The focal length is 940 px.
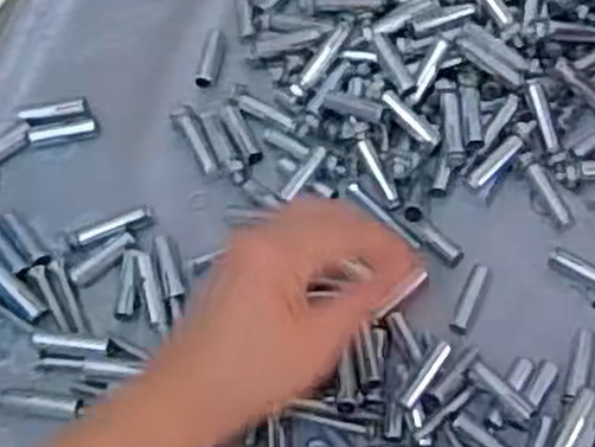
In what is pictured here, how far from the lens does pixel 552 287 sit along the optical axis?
495 mm

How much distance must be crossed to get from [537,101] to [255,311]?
24.1 centimetres

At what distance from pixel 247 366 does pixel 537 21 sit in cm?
28.7

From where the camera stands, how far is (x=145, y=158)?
0.580 metres

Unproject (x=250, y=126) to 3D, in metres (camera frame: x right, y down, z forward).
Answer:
(-0.026, -0.057, 0.577)

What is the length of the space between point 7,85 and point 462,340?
32.2 centimetres

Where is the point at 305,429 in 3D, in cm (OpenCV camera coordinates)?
(0.4, 10.4, 47.3)

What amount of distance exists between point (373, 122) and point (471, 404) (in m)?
0.169

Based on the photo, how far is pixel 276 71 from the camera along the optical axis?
0.592 meters

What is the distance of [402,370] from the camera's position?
48.1 cm

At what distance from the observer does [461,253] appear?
511 mm

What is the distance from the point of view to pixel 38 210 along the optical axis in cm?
57.1

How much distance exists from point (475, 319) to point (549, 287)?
44mm

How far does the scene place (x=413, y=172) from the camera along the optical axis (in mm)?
535

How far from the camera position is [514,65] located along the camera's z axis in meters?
0.548

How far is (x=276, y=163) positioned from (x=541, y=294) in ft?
0.565

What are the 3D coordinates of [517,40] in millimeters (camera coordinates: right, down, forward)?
(129, -107, 550)

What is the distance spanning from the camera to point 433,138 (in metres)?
0.545
